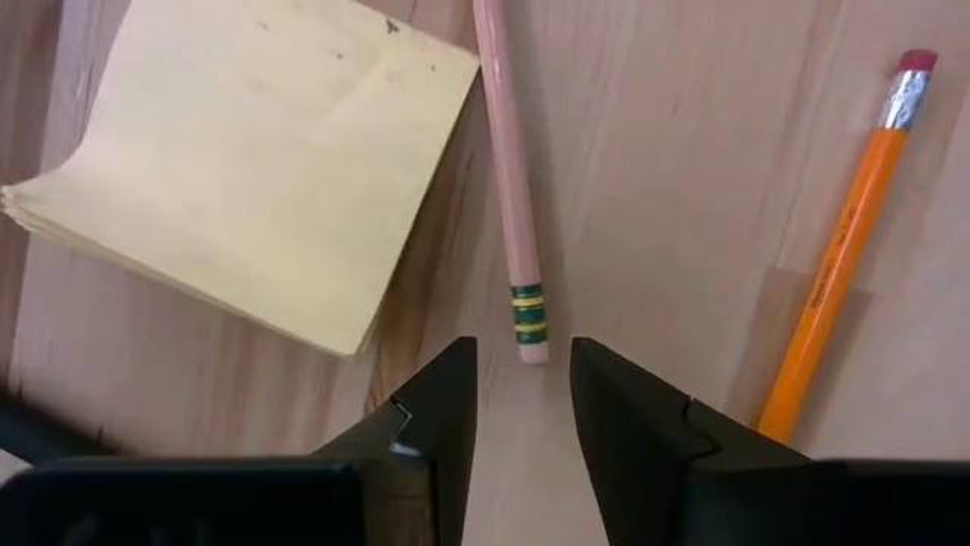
A tight bounding box around the pink pencil near <531, 296> must grow to also include the orange pencil near <884, 150>. Which side edge has to be pushed outward, the left or right one?
Answer:
right
If the orange pencil near <884, 150> were slid straight toward the pink pencil near <531, 296>, would it move right or left across the image?
Answer:
left
